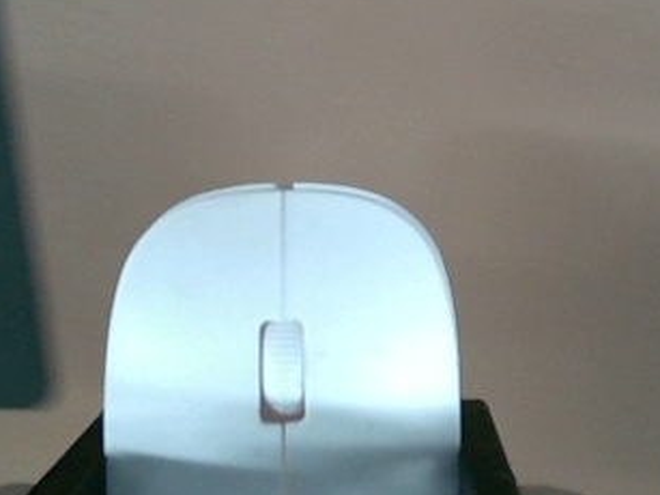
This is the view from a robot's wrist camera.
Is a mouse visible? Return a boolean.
True
